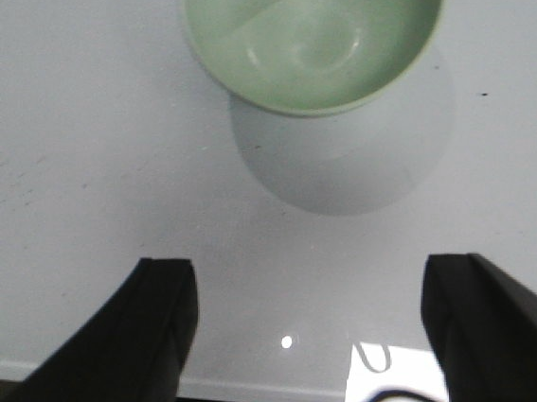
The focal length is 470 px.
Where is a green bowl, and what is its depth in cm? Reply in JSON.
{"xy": [304, 31], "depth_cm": 29.6}
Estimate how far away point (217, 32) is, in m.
0.28
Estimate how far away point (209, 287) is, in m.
0.27
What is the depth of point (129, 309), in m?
0.09
